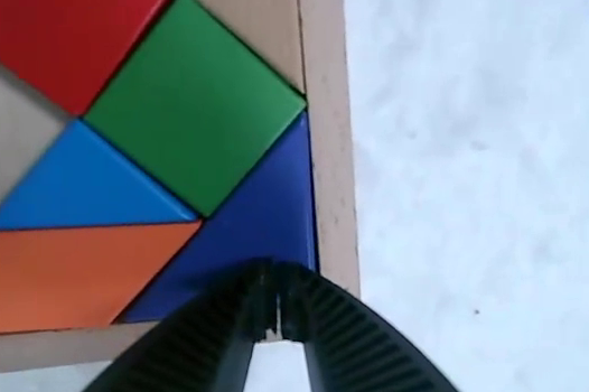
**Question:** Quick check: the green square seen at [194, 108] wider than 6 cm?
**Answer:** Nope.

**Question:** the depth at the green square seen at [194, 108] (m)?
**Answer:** About 0.107 m.

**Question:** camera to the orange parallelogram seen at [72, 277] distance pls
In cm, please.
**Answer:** About 11.7 cm.

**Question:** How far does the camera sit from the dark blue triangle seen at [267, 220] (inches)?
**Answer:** About 4.6 in.

